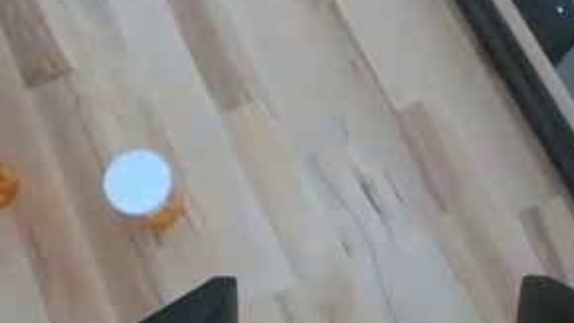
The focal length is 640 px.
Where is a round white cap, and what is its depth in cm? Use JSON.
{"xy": [139, 185], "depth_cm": 43.0}
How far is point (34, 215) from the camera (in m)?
0.487
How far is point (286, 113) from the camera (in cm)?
51.8
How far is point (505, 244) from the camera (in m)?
0.498
